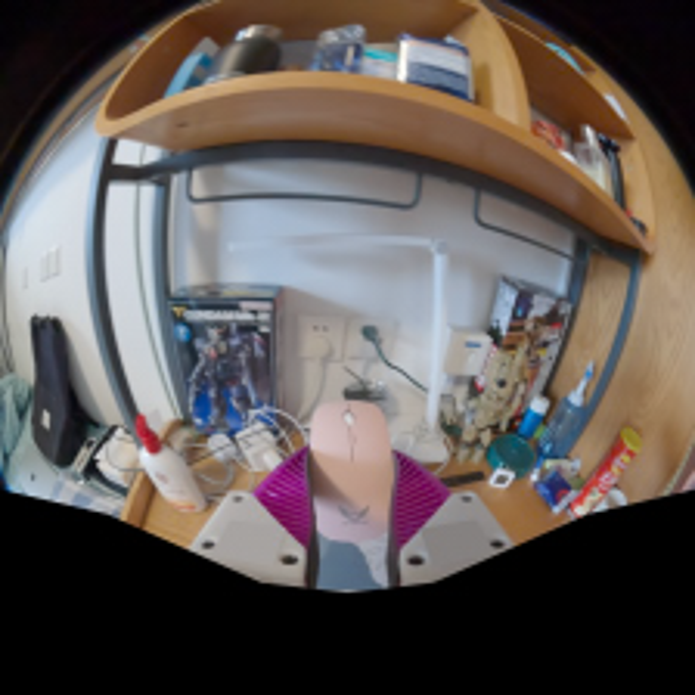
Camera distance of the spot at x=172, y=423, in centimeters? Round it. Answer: 48 centimeters from the camera.
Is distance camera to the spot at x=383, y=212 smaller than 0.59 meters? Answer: Yep
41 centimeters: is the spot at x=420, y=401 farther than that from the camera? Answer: Yep
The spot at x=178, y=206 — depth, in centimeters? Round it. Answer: 38 centimeters from the camera.
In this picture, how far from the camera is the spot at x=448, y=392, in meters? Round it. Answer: I'd estimate 0.60 meters.
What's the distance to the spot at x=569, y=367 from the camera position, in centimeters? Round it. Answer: Roughly 52 centimeters from the viewpoint.
